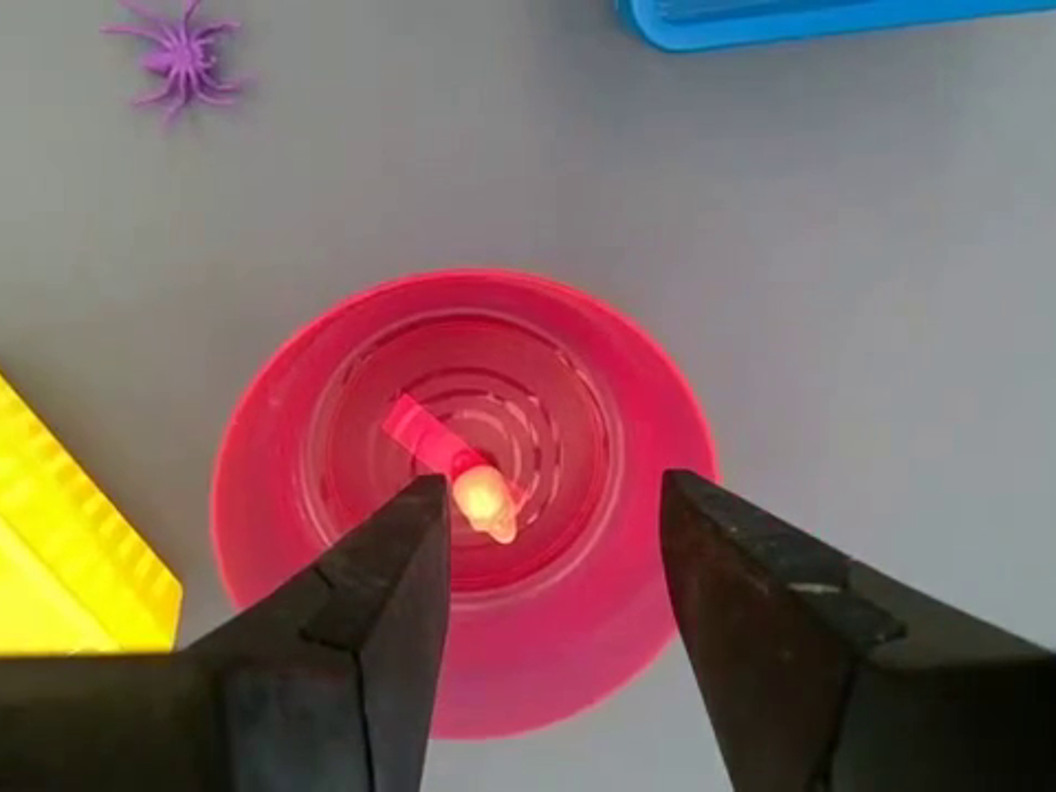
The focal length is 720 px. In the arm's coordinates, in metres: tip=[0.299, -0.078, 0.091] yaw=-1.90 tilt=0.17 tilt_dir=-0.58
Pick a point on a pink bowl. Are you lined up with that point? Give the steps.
Pink bowl: pixel (522, 361)
Going straight down, the gripper lands at: (506, 394)
Offset right in the picture: about 0.004 m
Offset up in the picture: about 0.010 m
Picture right, in the arm's axes = (cos(yaw), sin(yaw)) = (cos(-1.90), sin(-1.90)) = (-0.323, -0.946)
Picture up, in the arm's axes = (-sin(yaw), cos(yaw)) = (0.946, -0.323)
Move = offset right * picture right + offset up * picture up = 0.004 * (-0.323, -0.946) + 0.010 * (0.946, -0.323) = (0.008, -0.007) m
Target = tip + move = (0.299, -0.078) + (0.008, -0.007) = (0.307, -0.085) m
Length of the move = sqrt(0.008^2 + (-0.007)^2) = 0.011 m
Lined up (within 0.02 m)? 0.011 < 0.02, so yes
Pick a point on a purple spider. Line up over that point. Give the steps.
Purple spider: pixel (181, 58)
Going straight down, the gripper lands at: (506, 394)
Offset right in the picture: about -0.083 m
Offset up in the picture: about 0.087 m
Picture right, in the arm's axes = (cos(yaw), sin(yaw)) = (cos(-1.90), sin(-1.90)) = (-0.323, -0.946)
Picture up, in the arm's axes = (-sin(yaw), cos(yaw)) = (0.946, -0.323)
Move = offset right * picture right + offset up * picture up = -0.083 * (-0.323, -0.946) + 0.087 * (0.946, -0.323) = (0.109, 0.050) m
Target = tip + move = (0.299, -0.078) + (0.109, 0.050) = (0.408, -0.028) m
Length of the move = sqrt(0.109^2 + 0.050^2) = 0.120 m
Lined up before moving (within 0.02 m)? 0.120 >= 0.02, so no
